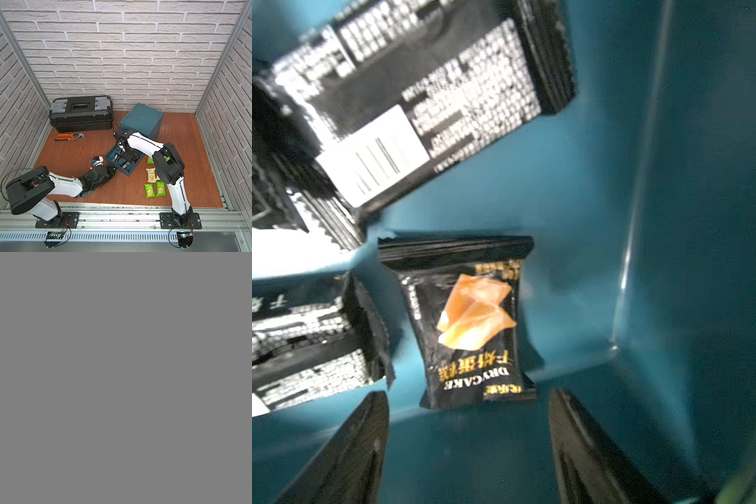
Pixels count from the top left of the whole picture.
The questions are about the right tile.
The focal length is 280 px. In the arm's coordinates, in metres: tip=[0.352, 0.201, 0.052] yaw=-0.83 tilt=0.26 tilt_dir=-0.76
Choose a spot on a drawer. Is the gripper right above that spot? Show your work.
Drawer: pixel (583, 196)
Going straight down, the gripper lands at: (457, 340)
Error right in the image ≈ 0.053 m
Error up in the image ≈ 0.056 m
Image right, in the arm's axes = (cos(yaw), sin(yaw)) = (cos(-0.83), sin(-0.83)) = (0.675, -0.738)
Image up, in the arm's axes = (-sin(yaw), cos(yaw)) = (0.738, 0.675)
Move = error right × image right + error up × image up = 0.053 × (0.675, -0.738) + 0.056 × (0.738, 0.675) = (0.077, -0.001) m
New position = tip + move = (0.352, 0.201) + (0.077, -0.001) = (0.429, 0.200) m
Distance to move = √(0.077² + (-0.001)²) = 0.077 m
Lined up (within 0.02 m)? 0.077 ≥ 0.02, so no
